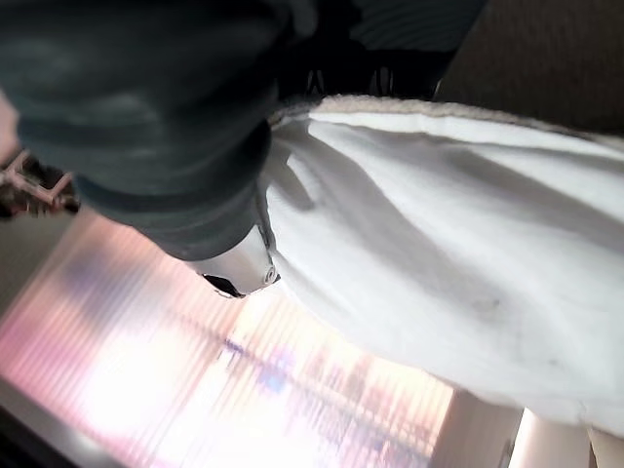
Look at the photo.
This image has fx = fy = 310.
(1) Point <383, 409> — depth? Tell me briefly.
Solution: It's 1.62 meters away.
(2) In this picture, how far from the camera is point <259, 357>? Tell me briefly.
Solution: It's about 1.60 meters away.
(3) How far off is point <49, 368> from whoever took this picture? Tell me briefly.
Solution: 1.46 meters, roughly.
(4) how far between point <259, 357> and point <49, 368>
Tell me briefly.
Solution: The distance is about 0.99 meters.
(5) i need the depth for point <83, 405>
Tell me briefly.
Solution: I'd say 1.43 meters.
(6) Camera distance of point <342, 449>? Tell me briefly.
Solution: It's roughly 1.53 meters from the lens.
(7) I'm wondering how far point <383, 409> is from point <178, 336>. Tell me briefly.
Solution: The distance is about 1.12 meters.
